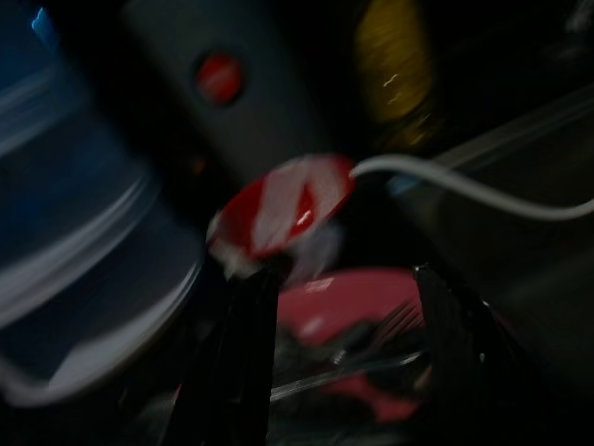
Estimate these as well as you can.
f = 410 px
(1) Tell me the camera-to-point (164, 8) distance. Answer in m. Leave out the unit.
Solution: 0.311
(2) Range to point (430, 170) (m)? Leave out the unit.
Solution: 0.426
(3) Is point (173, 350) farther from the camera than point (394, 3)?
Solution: nope
